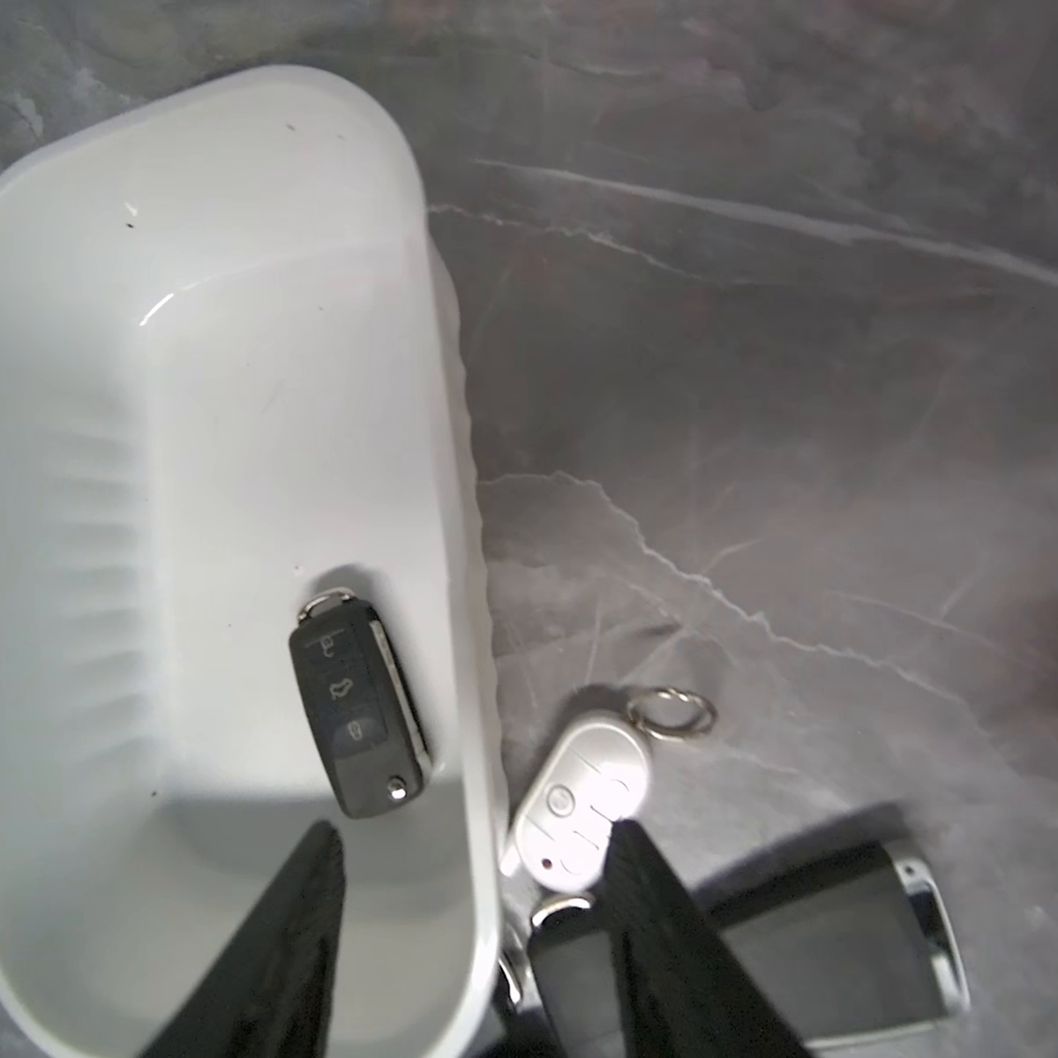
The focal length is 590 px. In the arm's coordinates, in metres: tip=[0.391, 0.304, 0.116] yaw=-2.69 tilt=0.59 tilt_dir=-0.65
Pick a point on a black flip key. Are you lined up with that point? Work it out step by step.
Black flip key: pixel (356, 700)
Spot straight below the gripper: (545, 702)
Error right in the image ≈ -0.057 m
Error up in the image ≈ 0.001 m
Image right, in the arm's axes = (cos(yaw), sin(yaw)) = (cos(-2.69), sin(-2.69)) = (-0.900, -0.436)
Image up, in the arm's axes = (-sin(yaw), cos(yaw)) = (0.436, -0.900)
Move = error right × image right + error up × image up = -0.057 × (-0.900, -0.436) + 0.001 × (0.436, -0.900) = (0.052, 0.024) m
Goal = tip + move = (0.391, 0.304) + (0.052, 0.024) = (0.443, 0.328) m
Length of the move = √(0.052² + 0.024²) = 0.057 m
Lined up (within 0.02 m)? 0.057 ≥ 0.02, so no
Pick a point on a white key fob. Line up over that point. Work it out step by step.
White key fob: pixel (591, 784)
Spot straight below the gripper: (545, 702)
Error right in the image ≈ 0.015 m
Error up in the image ≈ -0.019 m
Image right, in the arm's axes = (cos(yaw), sin(yaw)) = (cos(-2.69), sin(-2.69)) = (-0.900, -0.436)
Image up, in the arm's axes = (-sin(yaw), cos(yaw)) = (0.436, -0.900)
Move = error right × image right + error up × image up = 0.015 × (-0.900, -0.436) + (-0.019) × (0.436, -0.900) = (-0.022, 0.011) m
Goal = tip + move = (0.391, 0.304) + (-0.022, 0.011) = (0.369, 0.315) m
Length of the move = √((-0.022)² + 0.011²) = 0.025 m
Lined up before moving (within 0.02 m)? 0.025 ≥ 0.02, so no
